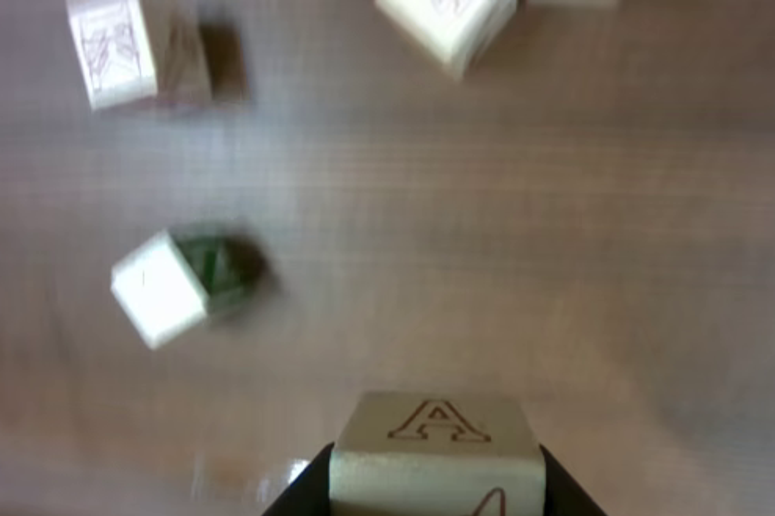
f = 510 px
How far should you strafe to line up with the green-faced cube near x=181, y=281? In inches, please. left: 3.5
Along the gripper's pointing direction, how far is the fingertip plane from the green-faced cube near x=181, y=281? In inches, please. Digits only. 3.5
